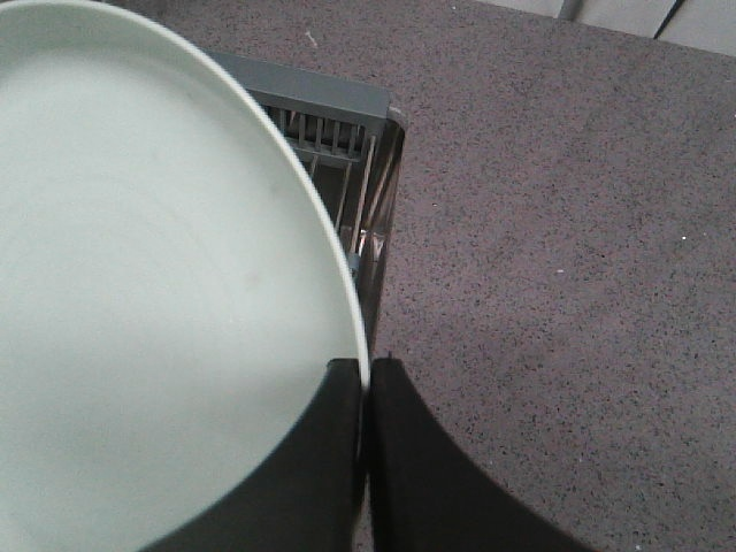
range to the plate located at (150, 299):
15.6 centimetres
